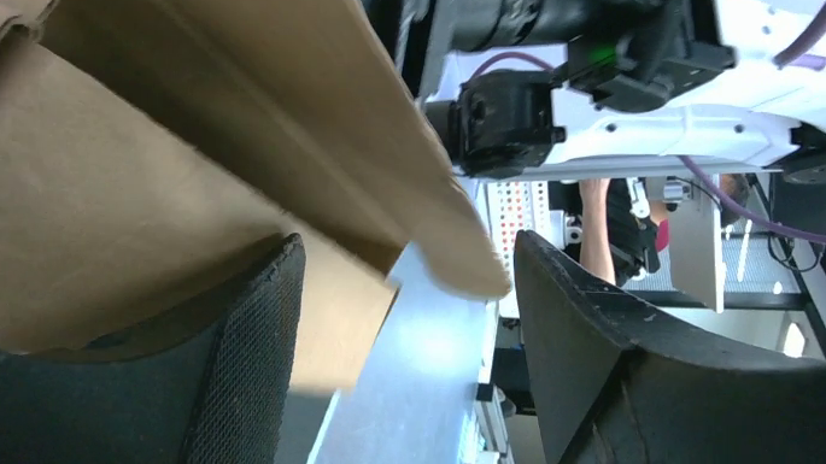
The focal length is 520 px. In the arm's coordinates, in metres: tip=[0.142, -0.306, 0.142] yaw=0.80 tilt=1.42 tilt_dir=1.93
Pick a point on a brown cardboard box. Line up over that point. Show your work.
Brown cardboard box: pixel (71, 219)
Where the gripper would land: (77, 254)
Gap right in the picture ≈ -0.066 m
Gap up in the picture ≈ 0.000 m
Picture right, in the arm's axes = (cos(yaw), sin(yaw)) = (cos(0.80), sin(0.80)) = (0.697, 0.717)
Picture up, in the arm's axes = (-sin(yaw), cos(yaw)) = (-0.717, 0.697)
Move = gap right · picture right + gap up · picture up = -0.066 · (0.697, 0.717) + 0.000 · (-0.717, 0.697) = (-0.046, -0.047) m
New position = tip + move = (0.142, -0.306) + (-0.046, -0.047) = (0.096, -0.353) m
Length of the move = √((-0.046)² + (-0.047)²) = 0.066 m
Lined up before the move (within 0.02 m)? 0.066 ≥ 0.02, so no
